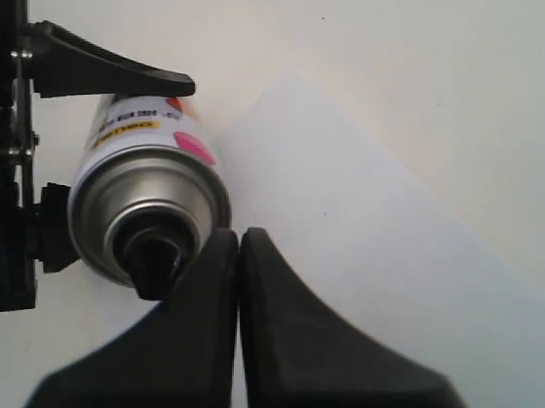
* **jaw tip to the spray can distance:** 7.9 cm
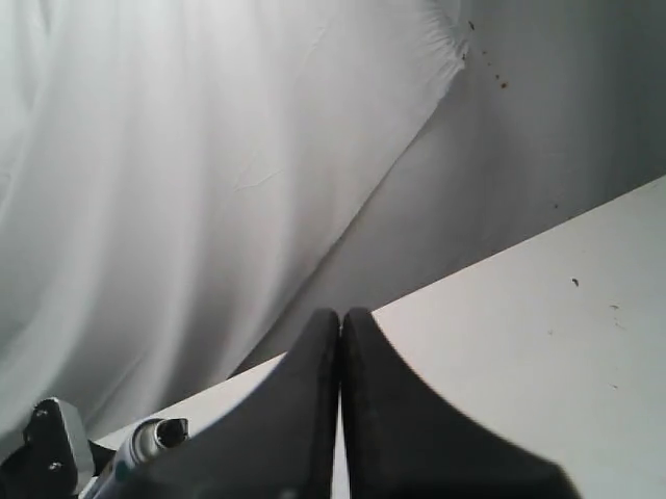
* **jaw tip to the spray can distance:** 38.6 cm
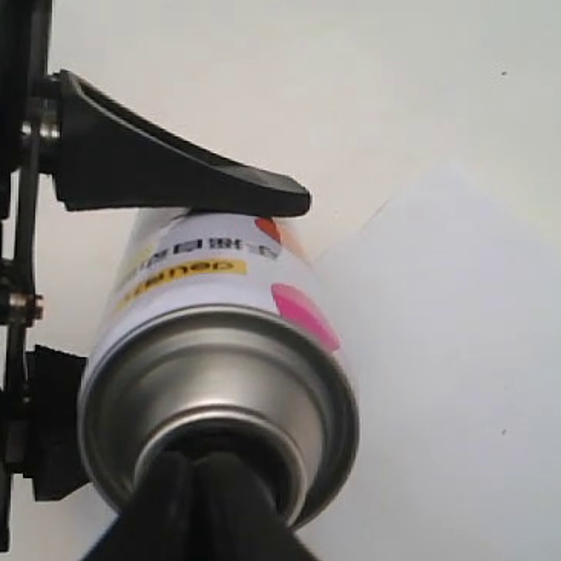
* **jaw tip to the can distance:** 3.7 cm
